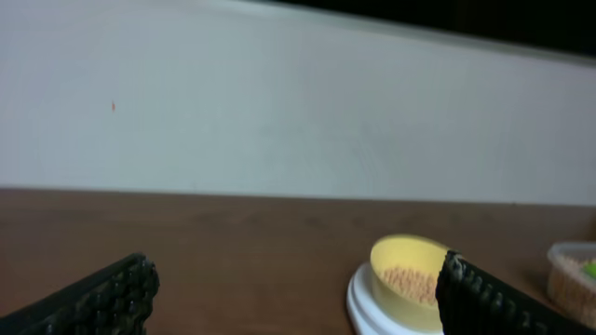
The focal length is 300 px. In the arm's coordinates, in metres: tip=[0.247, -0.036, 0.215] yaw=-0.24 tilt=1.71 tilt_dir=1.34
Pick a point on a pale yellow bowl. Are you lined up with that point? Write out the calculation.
Pale yellow bowl: at (408, 251)
Spot straight below the gripper: below the picture
Gap right in the picture: about 0.159 m
Gap up in the picture: about 0.258 m
Picture right, in the arm's axes = (cos(yaw), sin(yaw)) = (cos(-0.24), sin(-0.24)) = (0.971, -0.238)
Picture up, in the arm's axes = (-sin(yaw), cos(yaw)) = (0.238, 0.971)
Move = gap right * picture right + gap up * picture up = 0.159 * (0.971, -0.238) + 0.258 * (0.238, 0.971) = (0.216, 0.213) m
New position = tip + move = (0.247, -0.036) + (0.216, 0.213) = (0.463, 0.177) m
Length of the move = sqrt(0.216^2 + 0.213^2) = 0.303 m
Lined up (within 0.02 m)? 0.303 >= 0.02, so no
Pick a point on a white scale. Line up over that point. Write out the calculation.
White scale: at (367, 315)
Spot straight below the gripper: below the picture
Gap right in the picture: about 0.095 m
Gap up in the picture: about 0.179 m
Picture right, in the arm's axes = (cos(yaw), sin(yaw)) = (cos(-0.24), sin(-0.24)) = (0.971, -0.238)
Picture up, in the arm's axes = (-sin(yaw), cos(yaw)) = (0.238, 0.971)
Move = gap right * picture right + gap up * picture up = 0.095 * (0.971, -0.238) + 0.179 * (0.238, 0.971) = (0.135, 0.151) m
New position = tip + move = (0.247, -0.036) + (0.135, 0.151) = (0.382, 0.115) m
Length of the move = sqrt(0.135^2 + 0.151^2) = 0.203 m
Lined up to begin with (within 0.02 m)? 0.203 >= 0.02, so no
